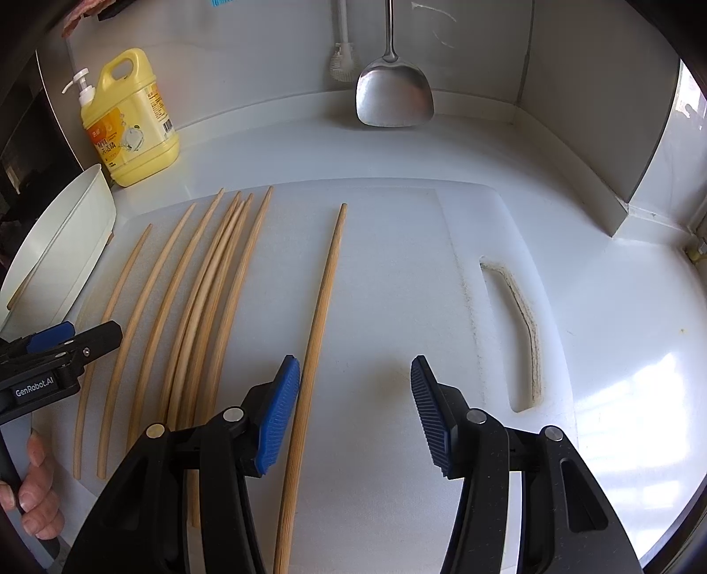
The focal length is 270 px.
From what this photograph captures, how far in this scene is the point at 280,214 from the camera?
7.67 inches

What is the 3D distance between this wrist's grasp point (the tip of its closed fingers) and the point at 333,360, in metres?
0.014

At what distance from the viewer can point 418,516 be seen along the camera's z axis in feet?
0.299

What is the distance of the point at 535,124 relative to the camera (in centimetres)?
27.1

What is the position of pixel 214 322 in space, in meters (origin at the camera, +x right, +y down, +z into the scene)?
(-0.084, 0.013, 0.147)

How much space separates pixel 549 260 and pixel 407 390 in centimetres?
15.5

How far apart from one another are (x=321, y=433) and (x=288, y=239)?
0.126 meters

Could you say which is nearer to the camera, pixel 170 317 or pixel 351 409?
pixel 351 409

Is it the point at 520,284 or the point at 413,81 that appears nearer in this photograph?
the point at 520,284

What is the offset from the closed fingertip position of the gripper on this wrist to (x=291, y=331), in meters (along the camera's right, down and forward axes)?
(-0.035, -0.020, 0.014)

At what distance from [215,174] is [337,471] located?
31.6 centimetres

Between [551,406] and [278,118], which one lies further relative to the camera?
[278,118]

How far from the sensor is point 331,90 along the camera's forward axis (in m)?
0.306

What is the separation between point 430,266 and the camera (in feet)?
0.531

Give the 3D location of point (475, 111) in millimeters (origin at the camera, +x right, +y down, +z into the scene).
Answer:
(188, -297, 319)

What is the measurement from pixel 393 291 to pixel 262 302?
0.077m

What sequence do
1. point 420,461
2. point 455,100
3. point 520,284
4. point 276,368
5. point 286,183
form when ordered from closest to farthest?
point 420,461 < point 276,368 < point 520,284 < point 286,183 < point 455,100

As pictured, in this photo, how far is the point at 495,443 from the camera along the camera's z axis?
6.1cm

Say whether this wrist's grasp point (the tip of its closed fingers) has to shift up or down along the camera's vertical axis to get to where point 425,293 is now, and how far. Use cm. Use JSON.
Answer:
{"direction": "up", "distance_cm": 4.1}

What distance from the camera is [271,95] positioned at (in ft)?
1.004

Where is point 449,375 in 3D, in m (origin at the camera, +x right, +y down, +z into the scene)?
(0.047, 0.037, 0.126)

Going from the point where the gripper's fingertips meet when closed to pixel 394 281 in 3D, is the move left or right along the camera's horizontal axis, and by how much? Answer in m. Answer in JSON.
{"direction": "right", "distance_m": 0.022}

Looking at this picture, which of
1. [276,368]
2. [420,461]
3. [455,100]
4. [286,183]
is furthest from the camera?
[455,100]

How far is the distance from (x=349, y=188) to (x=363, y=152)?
85 mm

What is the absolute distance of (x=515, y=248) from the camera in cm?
16.9

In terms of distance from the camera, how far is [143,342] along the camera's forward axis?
14.3 cm

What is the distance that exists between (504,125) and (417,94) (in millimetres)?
180
